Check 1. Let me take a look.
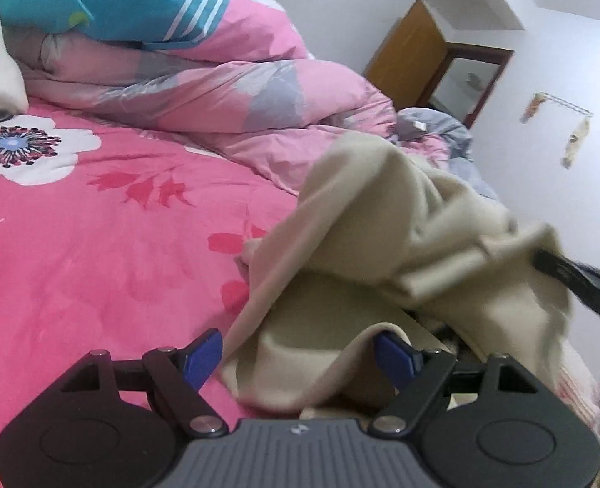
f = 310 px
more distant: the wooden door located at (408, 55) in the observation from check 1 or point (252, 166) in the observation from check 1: the wooden door located at (408, 55) in the observation from check 1
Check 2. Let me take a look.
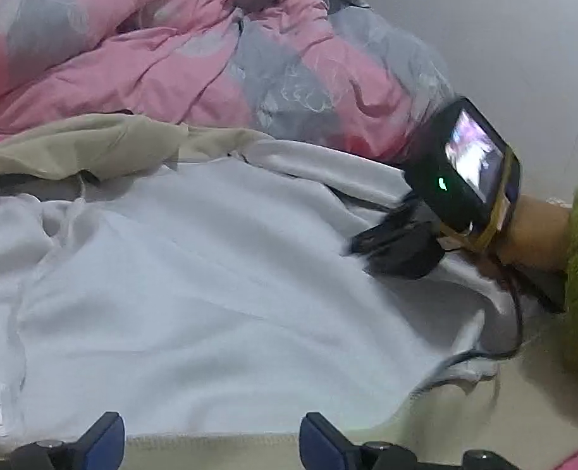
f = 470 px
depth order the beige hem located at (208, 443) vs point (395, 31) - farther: point (395, 31)
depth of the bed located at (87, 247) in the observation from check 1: 20.9 cm
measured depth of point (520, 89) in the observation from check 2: 160.0 cm
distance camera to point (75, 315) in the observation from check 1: 15.3 cm
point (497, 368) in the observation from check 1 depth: 7.7 cm
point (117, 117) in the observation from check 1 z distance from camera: 44.7 cm
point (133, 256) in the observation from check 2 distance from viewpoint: 29.3 cm
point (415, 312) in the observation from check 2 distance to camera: 34.0 cm
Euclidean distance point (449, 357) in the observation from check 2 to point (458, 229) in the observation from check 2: 8.4 cm
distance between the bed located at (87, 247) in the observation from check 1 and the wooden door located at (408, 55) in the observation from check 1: 288.2 cm
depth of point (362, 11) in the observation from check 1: 211.2 cm
